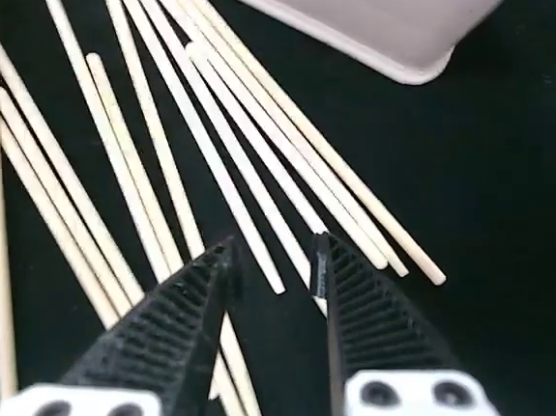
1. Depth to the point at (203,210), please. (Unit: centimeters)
roughly 18.0 cm
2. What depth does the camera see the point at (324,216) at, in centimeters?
roughly 18.3 cm
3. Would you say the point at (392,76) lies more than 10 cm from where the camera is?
yes
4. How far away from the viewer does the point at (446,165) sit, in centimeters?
roughly 19.3 cm
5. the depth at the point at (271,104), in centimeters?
roughly 18.6 cm
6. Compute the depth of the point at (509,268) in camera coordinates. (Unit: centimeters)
roughly 18.8 cm
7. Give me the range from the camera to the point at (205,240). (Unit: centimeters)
roughly 17.9 cm
